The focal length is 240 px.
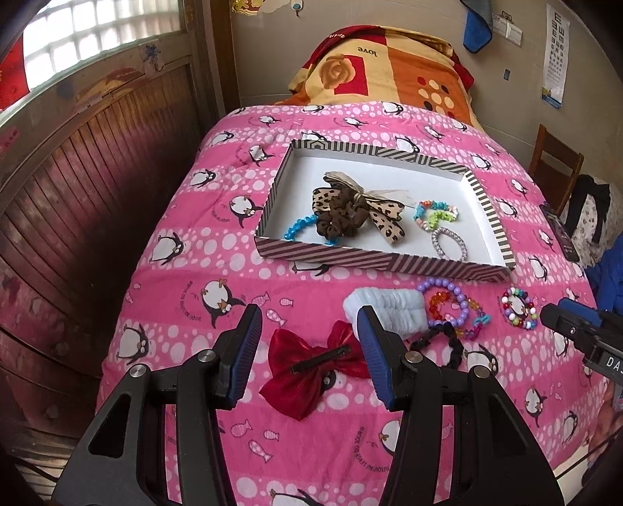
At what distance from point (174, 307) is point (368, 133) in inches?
17.94

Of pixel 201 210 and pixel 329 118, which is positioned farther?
pixel 329 118

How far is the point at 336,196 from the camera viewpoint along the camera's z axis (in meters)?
0.301

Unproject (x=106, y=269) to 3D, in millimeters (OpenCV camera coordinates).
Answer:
(-350, 25, 309)

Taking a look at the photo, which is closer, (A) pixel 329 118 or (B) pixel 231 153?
(B) pixel 231 153

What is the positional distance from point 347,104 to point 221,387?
59.6cm

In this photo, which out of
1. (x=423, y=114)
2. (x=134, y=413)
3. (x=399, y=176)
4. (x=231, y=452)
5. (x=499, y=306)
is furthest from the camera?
(x=423, y=114)

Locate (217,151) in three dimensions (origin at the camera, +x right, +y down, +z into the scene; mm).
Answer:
(-168, -193, 394)

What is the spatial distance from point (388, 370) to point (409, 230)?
25.9 cm

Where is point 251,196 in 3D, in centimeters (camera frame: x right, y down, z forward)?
(-8.1, -8.5, 33.3)

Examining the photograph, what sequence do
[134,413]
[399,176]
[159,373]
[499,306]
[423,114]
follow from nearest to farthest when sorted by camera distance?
[134,413], [159,373], [499,306], [399,176], [423,114]

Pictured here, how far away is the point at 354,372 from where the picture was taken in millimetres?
188

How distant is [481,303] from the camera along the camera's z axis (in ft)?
0.766

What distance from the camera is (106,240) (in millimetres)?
306

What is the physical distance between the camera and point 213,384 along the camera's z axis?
0.219 feet

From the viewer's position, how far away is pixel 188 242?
0.278 meters

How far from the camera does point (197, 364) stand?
7.0cm

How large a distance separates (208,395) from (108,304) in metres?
0.407

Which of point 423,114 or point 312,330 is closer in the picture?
point 312,330

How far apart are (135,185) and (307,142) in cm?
34.9

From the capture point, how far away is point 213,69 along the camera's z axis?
534 millimetres

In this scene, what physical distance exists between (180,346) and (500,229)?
42.4cm

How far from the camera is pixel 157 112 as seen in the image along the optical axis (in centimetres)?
38.8
